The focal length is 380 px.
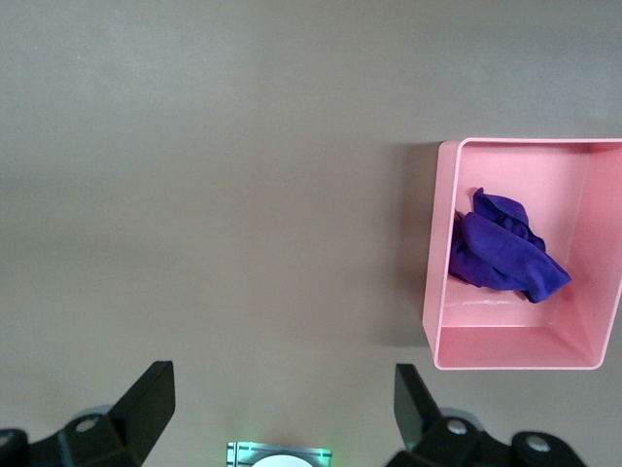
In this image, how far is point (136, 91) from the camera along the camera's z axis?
0.519 meters

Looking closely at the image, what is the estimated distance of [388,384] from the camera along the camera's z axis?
2.160 feet

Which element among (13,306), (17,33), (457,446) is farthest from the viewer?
(13,306)

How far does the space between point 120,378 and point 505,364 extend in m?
0.629

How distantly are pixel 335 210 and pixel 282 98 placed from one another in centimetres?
17.7

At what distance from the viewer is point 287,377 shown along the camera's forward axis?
0.653m

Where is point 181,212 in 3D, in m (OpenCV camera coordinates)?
(-0.200, -0.034, 0.568)

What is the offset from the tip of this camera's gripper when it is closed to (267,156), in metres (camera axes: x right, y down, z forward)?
(-0.055, -0.174, 0.380)

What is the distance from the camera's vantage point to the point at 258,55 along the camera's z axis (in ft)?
1.660

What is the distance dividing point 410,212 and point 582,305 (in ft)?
0.975

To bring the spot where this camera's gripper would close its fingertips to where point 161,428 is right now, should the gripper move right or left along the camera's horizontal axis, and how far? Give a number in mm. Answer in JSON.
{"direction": "left", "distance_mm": 44}

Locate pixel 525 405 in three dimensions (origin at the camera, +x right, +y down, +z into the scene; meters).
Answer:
(0.382, 0.306, 0.671)

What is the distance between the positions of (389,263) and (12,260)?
598mm

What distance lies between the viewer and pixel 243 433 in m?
0.689

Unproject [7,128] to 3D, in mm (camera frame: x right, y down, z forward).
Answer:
(-439, -152, 534)

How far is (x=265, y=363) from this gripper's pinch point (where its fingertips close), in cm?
51.3

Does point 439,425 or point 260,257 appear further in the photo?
point 260,257

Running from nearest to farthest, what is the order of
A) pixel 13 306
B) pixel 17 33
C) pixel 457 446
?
pixel 457 446 < pixel 17 33 < pixel 13 306

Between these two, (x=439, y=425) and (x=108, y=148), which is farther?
(x=108, y=148)

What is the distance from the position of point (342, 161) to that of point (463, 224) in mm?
197

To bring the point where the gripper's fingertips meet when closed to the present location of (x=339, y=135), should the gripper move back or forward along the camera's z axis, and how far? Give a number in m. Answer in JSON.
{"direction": "forward", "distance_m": 0.372}

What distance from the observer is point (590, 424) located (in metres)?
0.682

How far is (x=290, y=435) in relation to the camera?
0.690 metres

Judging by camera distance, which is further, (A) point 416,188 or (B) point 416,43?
(A) point 416,188

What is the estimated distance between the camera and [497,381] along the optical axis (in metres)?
0.657

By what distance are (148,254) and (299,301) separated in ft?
0.821

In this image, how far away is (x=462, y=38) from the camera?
0.500 m
